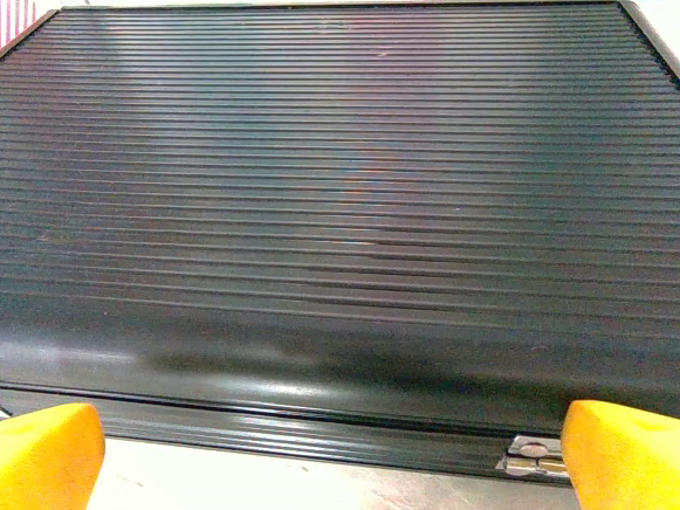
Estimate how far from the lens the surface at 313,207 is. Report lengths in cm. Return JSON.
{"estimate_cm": 12.8}
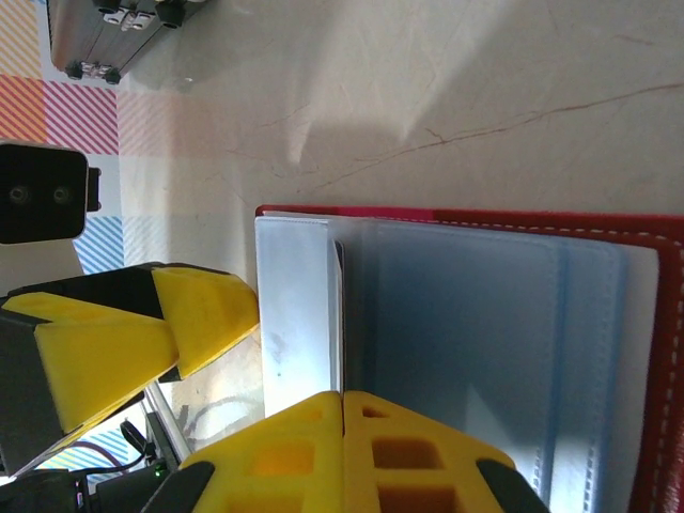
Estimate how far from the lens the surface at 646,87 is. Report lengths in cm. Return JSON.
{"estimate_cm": 7.3}
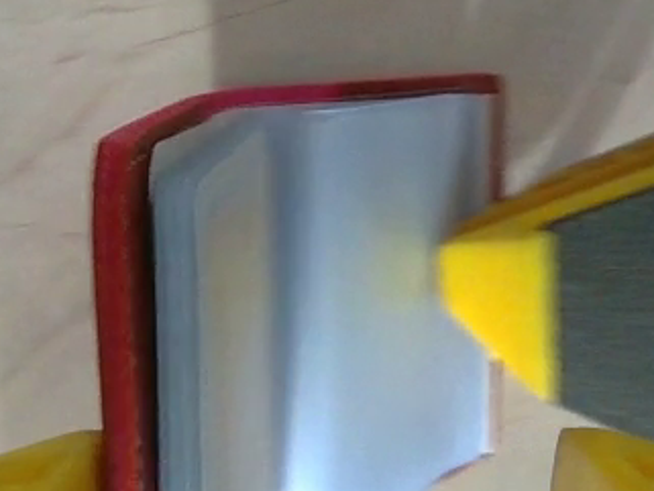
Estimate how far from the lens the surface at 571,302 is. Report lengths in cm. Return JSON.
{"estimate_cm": 15.3}
